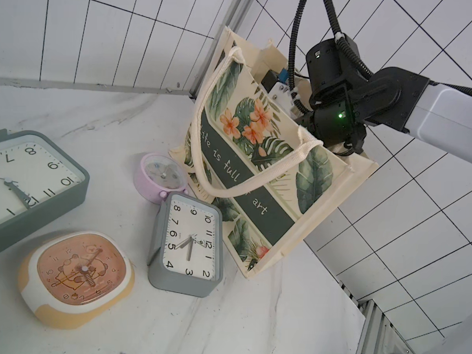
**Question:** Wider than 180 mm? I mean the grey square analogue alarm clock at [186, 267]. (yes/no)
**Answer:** no

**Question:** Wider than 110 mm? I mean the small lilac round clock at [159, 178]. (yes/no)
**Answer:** no

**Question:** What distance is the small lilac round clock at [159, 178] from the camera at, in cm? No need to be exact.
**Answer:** 44 cm

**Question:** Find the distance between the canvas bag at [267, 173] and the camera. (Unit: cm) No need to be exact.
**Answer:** 36 cm

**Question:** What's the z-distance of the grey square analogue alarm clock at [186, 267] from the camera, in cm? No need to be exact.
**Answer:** 37 cm

